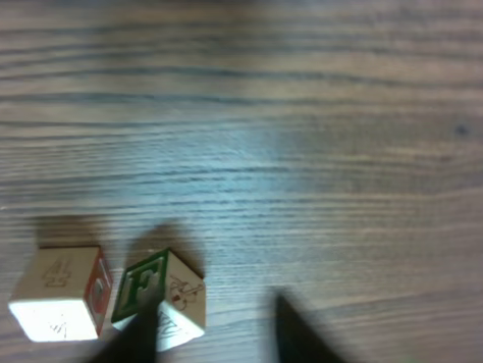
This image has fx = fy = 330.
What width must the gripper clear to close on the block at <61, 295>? About 4.1 centimeters.
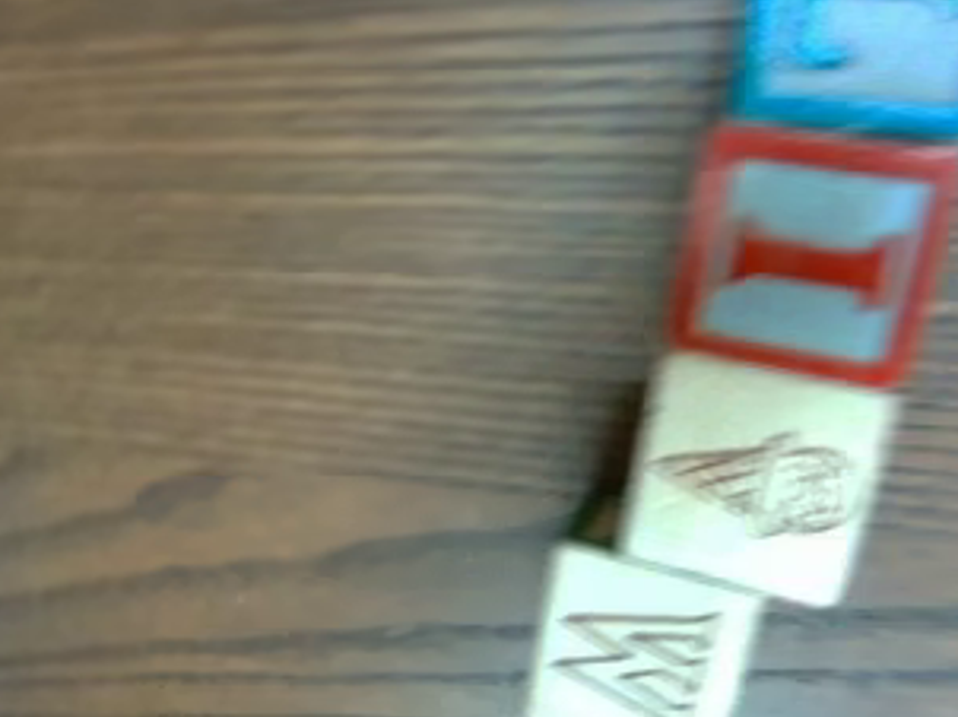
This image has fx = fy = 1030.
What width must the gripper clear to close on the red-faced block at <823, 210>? About 2.9 centimeters.
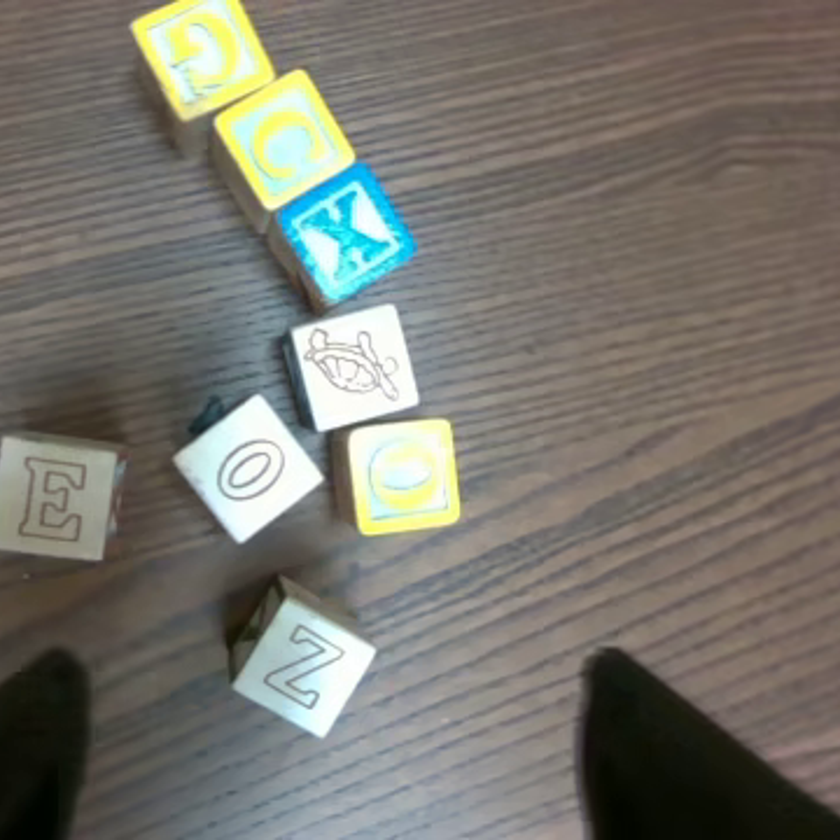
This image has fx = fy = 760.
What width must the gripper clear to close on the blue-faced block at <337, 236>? About 3.3 centimeters.
